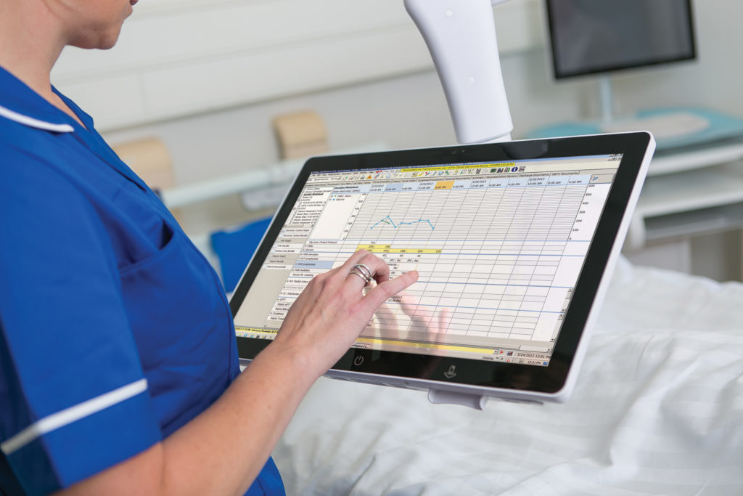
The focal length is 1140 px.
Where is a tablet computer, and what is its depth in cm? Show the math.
Position in the image: (465, 257)
Edge pixels: (234, 293), (625, 230)
Apparent size = √((625 − 234)² + (293 − 230)²) = 396 px
Real size ≈ 47.0 cm
Distance = focal length × real size / apparent size = 1140 × 47.0 / 396 = 135.3 cm
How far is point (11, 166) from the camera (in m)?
1.05
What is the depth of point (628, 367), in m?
1.63
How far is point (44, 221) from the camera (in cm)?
103.8
